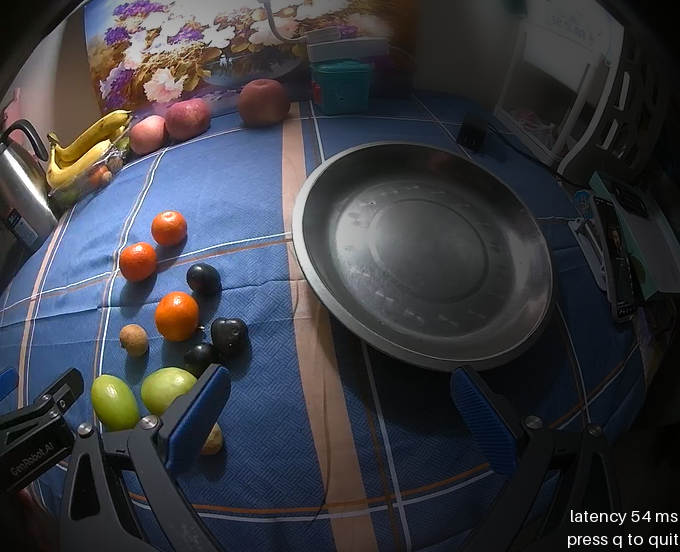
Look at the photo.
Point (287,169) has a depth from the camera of 26.2 cm.
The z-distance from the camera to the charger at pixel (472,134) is 28.4 cm.
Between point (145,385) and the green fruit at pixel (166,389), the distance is 2.3 cm.
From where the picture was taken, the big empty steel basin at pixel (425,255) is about 21.7 cm away.
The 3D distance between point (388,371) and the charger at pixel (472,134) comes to 33.8 cm.
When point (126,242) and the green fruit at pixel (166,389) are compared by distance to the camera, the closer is the green fruit at pixel (166,389).
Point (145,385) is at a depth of 13.1 cm.
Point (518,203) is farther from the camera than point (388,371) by 4.3 cm.
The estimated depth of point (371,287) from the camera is 20.1 cm.
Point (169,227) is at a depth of 19.8 cm.
